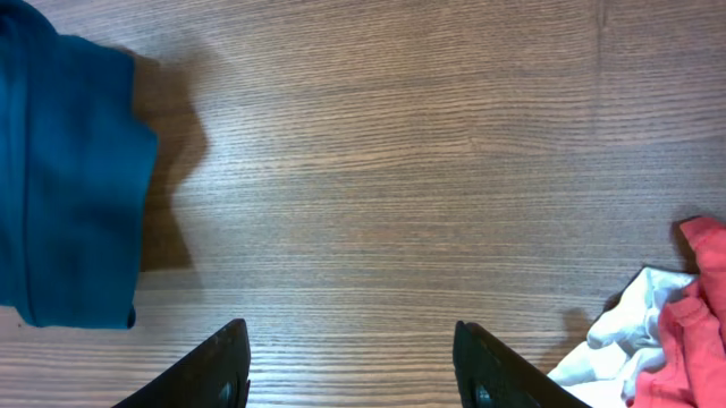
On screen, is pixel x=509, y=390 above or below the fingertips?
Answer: In the 2D image, pixel x=509, y=390 is below the fingertips.
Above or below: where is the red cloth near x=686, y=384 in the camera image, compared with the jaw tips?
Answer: The red cloth near x=686, y=384 appears below the jaw tips in the camera image.
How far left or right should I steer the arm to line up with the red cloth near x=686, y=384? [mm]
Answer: Laterally, the red cloth near x=686, y=384 lies away from the gripper tips by 200 mm right.
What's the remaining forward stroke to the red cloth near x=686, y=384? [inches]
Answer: In the pointing direction, the distance still to close between the jaws and the red cloth near x=686, y=384 is 3.4 in.
